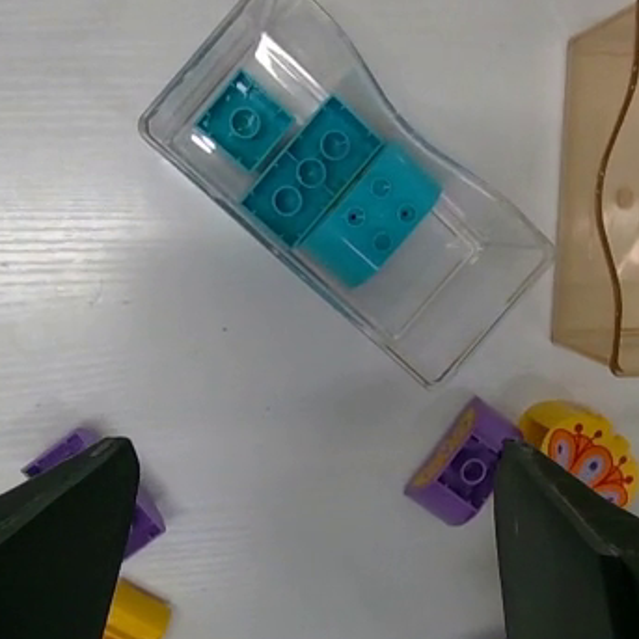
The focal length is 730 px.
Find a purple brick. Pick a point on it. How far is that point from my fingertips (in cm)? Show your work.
Where the fingertips would meet: at (296, 457), depth: about 14.9 cm
Purple brick: at (448, 485), depth: about 37.0 cm
Forward = object depth - fingertip depth = 37.0 - 14.9 = 22.1 cm
Right of the fingertips: about 6.8 cm
Down from the fingertips: about 3.9 cm
Straight-line distance = sqrt(forward^2 + right^2 + down^2) = sqrt(22.1^2 + 6.8^2 + 3.9^2) = 23.4 cm
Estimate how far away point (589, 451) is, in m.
0.365
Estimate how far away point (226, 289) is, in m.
0.346
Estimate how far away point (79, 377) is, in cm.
34.1
